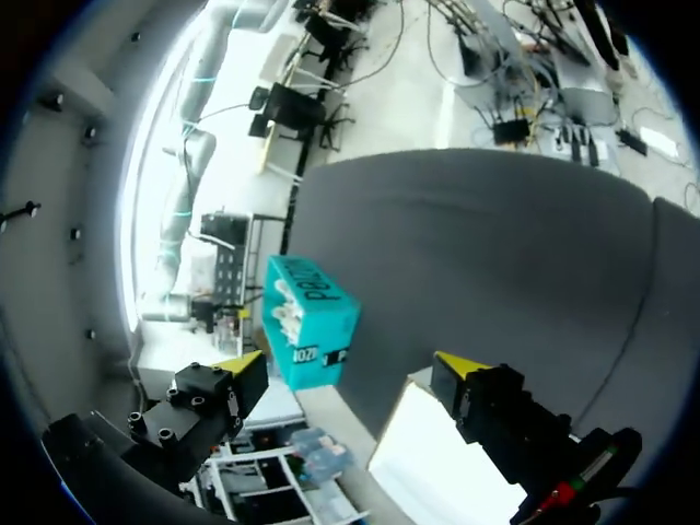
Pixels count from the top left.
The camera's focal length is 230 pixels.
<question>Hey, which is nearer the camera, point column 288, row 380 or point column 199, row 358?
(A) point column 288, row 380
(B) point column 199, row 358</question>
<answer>A</answer>
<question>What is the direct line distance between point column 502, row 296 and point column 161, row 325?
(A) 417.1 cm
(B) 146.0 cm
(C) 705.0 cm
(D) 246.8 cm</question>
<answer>A</answer>
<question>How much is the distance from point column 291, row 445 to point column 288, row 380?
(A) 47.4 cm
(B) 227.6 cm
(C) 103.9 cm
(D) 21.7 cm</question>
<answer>B</answer>
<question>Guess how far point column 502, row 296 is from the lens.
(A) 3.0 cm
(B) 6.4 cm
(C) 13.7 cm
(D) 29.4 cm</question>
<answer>D</answer>
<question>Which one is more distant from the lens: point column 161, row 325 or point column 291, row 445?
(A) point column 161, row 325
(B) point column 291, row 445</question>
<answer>A</answer>
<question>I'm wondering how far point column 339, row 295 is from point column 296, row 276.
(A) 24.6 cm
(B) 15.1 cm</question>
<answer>B</answer>
